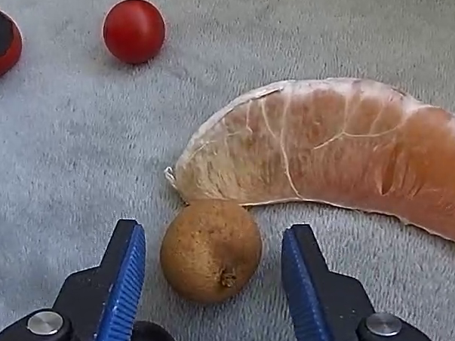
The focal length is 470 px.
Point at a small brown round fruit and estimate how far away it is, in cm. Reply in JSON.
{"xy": [210, 253], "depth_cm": 11.4}
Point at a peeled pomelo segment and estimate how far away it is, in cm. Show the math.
Location: (357, 143)
Edge pixels: (349, 208), (373, 80)
Apparent size = sqrt((373 - 349)**2 + (208 - 80)**2) = 130 px
Actual size ~ 3.8 cm
Depth = focal length * actual size / apparent size = 470 * 3.8 / 130 = 13.7 cm
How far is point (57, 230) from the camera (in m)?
0.148
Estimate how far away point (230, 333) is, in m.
0.120
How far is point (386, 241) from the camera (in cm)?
12.4
